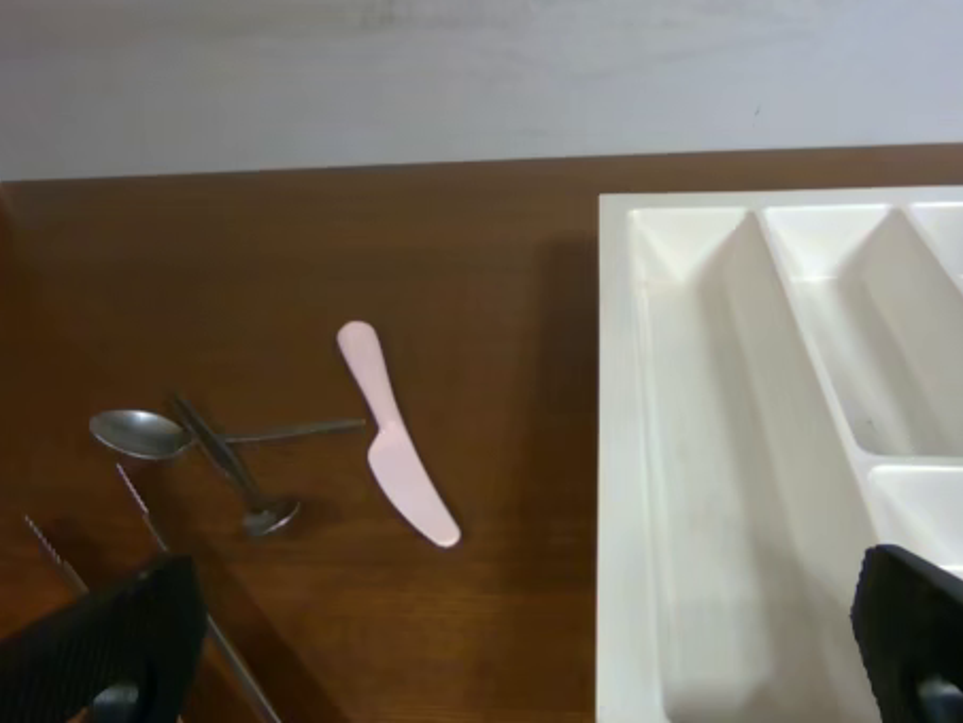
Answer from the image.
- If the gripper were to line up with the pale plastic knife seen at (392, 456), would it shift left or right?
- left
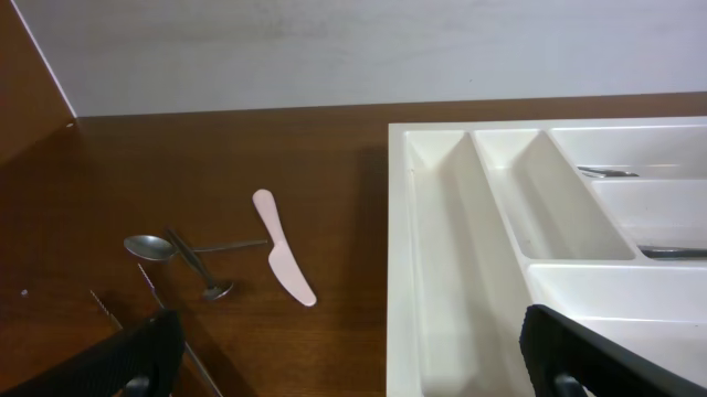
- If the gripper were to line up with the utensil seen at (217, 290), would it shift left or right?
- left
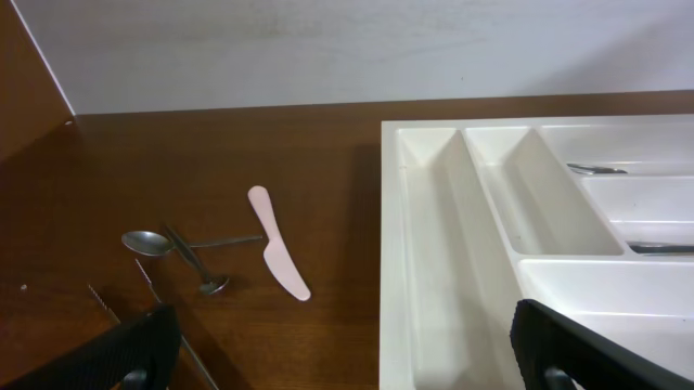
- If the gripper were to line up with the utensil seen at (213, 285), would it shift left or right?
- left
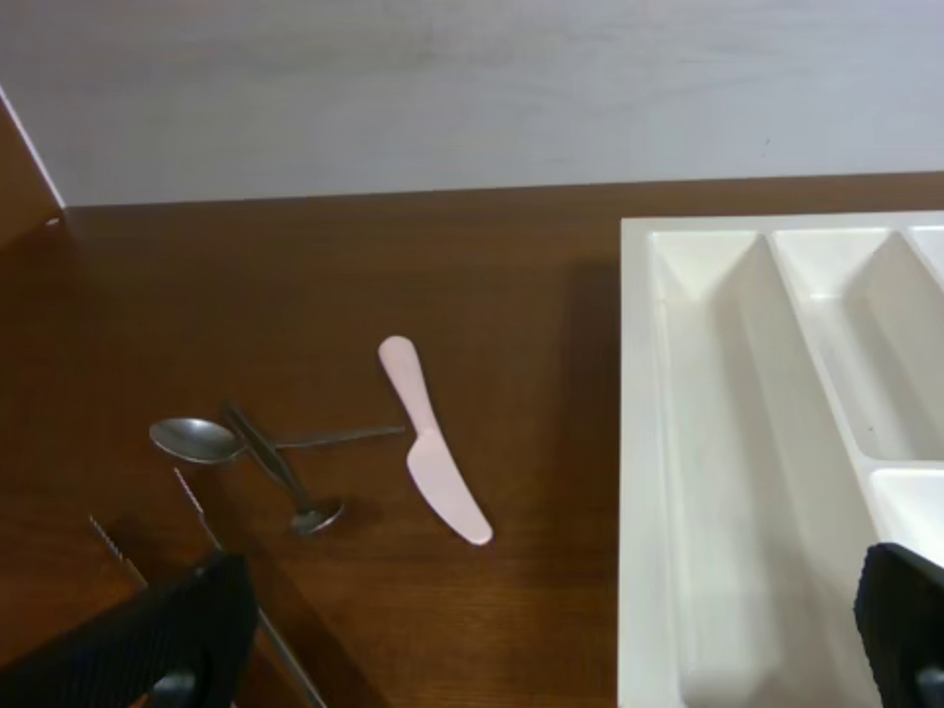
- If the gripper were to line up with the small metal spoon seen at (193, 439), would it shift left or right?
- left
